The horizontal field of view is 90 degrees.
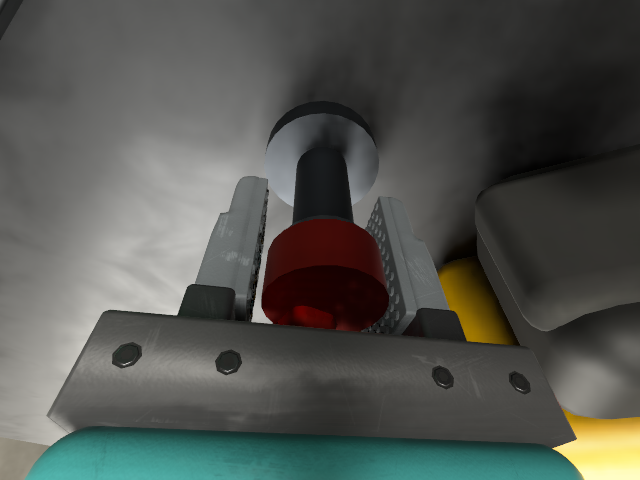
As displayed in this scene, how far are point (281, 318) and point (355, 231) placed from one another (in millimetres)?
34

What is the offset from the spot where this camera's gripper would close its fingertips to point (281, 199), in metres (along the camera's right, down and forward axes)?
(-0.018, -0.014, 0.034)

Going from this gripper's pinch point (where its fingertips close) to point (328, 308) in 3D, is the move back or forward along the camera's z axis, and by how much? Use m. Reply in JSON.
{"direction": "back", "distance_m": 0.041}

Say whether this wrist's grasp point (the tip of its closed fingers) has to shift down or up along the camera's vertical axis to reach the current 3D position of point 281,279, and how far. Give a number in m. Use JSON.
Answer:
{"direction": "down", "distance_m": 0.017}

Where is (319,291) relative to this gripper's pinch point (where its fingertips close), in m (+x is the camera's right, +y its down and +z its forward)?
(0.002, 0.020, -0.046)

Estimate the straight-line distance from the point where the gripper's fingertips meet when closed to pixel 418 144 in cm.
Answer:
6.1

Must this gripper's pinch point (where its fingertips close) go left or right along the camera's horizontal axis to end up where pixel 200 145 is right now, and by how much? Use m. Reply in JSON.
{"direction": "left", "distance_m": 0.052}

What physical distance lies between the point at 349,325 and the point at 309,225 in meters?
0.034

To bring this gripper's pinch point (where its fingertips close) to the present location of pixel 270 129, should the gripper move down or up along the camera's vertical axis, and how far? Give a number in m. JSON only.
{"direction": "up", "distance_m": 0.041}

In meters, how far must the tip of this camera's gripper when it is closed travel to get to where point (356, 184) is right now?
0.030

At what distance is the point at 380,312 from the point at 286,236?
3.5cm

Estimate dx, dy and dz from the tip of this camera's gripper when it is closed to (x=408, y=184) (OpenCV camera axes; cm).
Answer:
(4.6, -2.1, 2.9)

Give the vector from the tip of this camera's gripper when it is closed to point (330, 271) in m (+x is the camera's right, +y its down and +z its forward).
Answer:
(0.004, 0.015, -0.052)

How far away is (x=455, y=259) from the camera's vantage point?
0.201 metres

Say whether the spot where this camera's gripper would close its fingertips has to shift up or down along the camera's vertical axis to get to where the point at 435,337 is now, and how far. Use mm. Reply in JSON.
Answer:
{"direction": "down", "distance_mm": 31}

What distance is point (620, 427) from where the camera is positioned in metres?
0.119

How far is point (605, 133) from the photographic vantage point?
141mm

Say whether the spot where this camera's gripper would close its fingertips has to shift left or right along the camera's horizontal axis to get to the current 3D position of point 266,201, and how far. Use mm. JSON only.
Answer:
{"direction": "left", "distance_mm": 18}

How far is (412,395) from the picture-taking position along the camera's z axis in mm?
62

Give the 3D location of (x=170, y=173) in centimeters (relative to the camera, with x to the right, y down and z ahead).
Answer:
(-7.2, -3.2, 15.4)
